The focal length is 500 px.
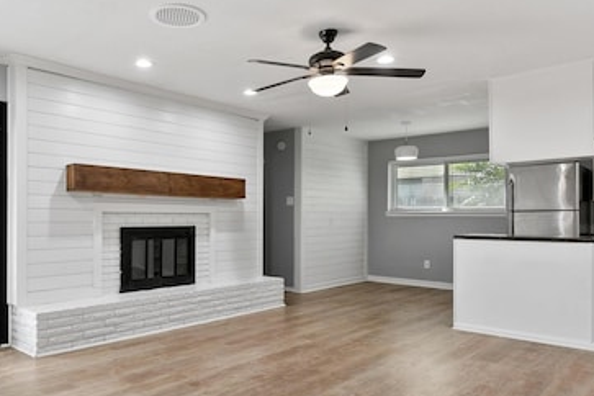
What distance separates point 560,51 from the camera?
16.0 ft

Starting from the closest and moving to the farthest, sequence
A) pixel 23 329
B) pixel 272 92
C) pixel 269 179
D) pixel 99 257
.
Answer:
1. pixel 23 329
2. pixel 99 257
3. pixel 272 92
4. pixel 269 179

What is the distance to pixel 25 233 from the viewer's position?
430cm

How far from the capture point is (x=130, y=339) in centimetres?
467

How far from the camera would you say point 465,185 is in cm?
868

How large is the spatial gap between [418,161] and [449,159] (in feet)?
1.77

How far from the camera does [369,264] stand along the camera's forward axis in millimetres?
9513

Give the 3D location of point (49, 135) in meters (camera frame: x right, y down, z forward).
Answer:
(-2.38, -0.61, 4.56)

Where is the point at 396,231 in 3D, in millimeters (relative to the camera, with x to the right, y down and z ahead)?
(1703, 621, 9195)

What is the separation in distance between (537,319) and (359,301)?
2504 millimetres

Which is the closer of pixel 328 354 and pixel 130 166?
pixel 328 354

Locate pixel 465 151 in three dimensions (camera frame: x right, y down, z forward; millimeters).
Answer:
(2635, -717, 8617)

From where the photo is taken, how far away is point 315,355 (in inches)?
170

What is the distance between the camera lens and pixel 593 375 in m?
4.07

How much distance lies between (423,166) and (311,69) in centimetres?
540

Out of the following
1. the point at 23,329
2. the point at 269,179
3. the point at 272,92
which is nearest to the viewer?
the point at 23,329

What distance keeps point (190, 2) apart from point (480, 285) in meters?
3.97

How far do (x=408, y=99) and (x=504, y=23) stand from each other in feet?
7.33

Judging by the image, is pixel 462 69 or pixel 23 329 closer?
pixel 23 329

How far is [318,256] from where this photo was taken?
8.35m

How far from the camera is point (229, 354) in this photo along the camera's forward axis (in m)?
4.27

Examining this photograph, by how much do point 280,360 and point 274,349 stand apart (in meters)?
0.37
